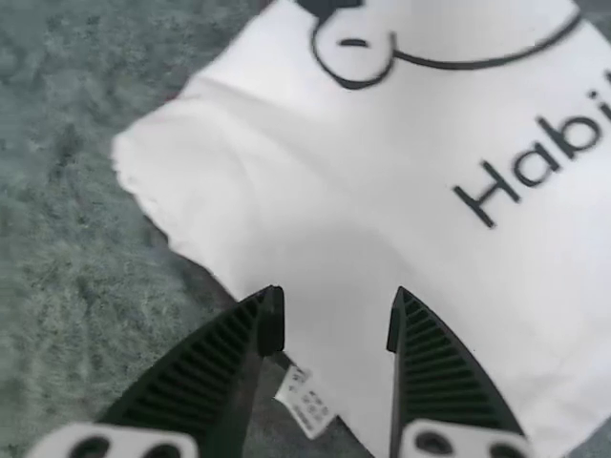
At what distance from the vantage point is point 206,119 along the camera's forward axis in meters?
0.149

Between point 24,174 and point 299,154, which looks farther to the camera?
point 24,174

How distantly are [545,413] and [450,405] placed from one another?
8.8cm

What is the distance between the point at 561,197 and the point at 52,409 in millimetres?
231

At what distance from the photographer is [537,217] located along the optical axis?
15.4 centimetres

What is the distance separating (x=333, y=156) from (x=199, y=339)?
0.080m

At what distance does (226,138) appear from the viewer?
0.149 m

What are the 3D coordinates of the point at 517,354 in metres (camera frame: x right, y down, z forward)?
(0.071, 0.044, 0.151)

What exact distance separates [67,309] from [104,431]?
0.149 meters

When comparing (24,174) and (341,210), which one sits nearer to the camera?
(341,210)

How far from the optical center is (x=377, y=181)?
15.4 centimetres

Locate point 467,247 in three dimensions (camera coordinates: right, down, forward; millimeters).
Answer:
(55, 6, 154)

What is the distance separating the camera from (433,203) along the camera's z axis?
15.4cm

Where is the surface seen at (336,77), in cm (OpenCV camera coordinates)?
(0.8, -5.3, 15.2)

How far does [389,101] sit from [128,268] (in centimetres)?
13.9

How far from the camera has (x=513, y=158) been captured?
154mm

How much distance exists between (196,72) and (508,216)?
15.5 cm

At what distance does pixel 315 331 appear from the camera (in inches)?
6.15

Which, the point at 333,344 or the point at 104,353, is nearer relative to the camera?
the point at 333,344

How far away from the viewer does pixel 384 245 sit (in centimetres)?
15.4

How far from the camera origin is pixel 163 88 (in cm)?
20.8
